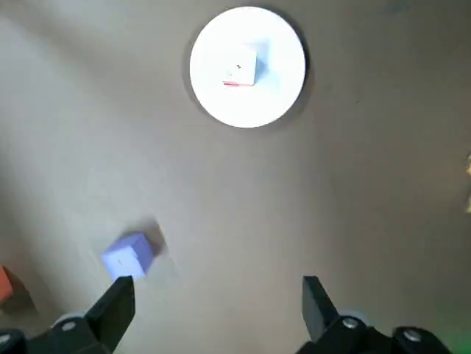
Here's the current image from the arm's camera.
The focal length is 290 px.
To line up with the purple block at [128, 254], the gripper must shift left.
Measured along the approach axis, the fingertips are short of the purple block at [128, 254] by 0.321 m.
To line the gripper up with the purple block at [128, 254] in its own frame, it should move 0.178 m to the left and 0.113 m down.
